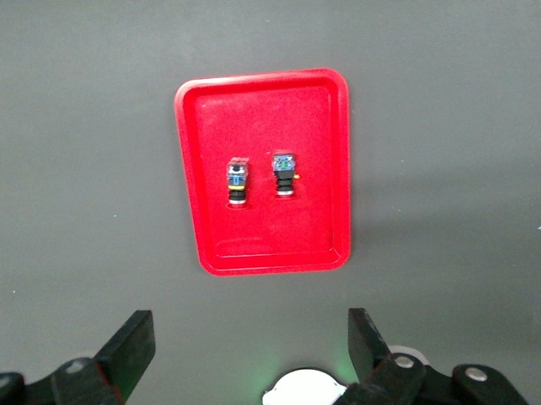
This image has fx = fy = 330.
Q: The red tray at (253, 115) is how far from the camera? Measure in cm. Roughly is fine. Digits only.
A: 54
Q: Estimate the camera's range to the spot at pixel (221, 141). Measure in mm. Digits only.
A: 554
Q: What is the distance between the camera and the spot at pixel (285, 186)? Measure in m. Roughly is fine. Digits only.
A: 0.54
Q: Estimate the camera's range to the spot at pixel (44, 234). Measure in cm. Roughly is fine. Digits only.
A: 62
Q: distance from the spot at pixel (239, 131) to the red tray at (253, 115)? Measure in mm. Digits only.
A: 36
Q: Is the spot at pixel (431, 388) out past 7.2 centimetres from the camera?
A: Yes
